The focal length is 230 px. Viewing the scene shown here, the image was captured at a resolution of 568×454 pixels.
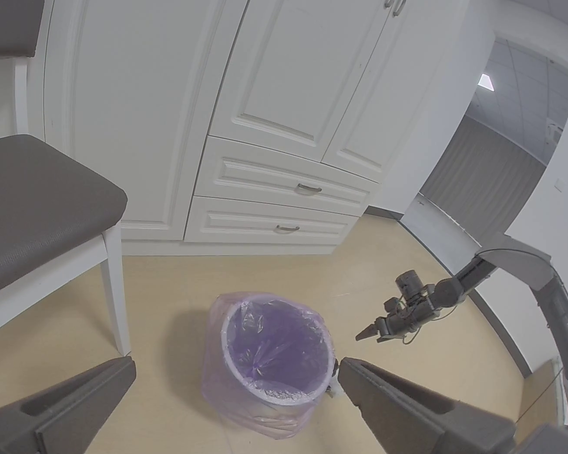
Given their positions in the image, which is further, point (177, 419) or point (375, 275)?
point (375, 275)

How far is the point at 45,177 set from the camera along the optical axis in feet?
0.599

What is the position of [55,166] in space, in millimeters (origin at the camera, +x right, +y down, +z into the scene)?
(-306, -96, 209)

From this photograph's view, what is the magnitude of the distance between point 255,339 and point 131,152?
1.773 feet

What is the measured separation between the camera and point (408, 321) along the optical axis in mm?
440

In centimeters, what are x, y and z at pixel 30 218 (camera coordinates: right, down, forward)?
(-23.8, -1.6, 13.2)

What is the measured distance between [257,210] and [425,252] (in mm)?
2092

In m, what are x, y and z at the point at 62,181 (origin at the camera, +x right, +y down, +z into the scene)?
(-0.265, -0.066, 0.193)

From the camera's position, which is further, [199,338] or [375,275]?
[375,275]

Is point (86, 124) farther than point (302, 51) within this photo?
No

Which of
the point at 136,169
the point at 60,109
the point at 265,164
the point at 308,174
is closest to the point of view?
the point at 60,109

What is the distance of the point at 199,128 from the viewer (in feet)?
1.706

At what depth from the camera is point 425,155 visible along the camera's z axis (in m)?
2.038

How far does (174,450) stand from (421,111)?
135.4cm

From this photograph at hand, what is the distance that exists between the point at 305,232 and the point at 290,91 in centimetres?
57.7

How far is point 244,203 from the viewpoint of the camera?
739 mm

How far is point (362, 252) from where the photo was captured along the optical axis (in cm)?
145.7

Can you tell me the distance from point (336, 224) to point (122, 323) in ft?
3.028

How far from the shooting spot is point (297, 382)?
14.98 inches

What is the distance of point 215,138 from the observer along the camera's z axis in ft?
1.822

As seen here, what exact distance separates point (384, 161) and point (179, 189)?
817mm

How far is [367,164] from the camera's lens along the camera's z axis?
0.900 metres

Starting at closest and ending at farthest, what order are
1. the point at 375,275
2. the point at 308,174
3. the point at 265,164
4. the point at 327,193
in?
the point at 265,164 < the point at 308,174 < the point at 327,193 < the point at 375,275
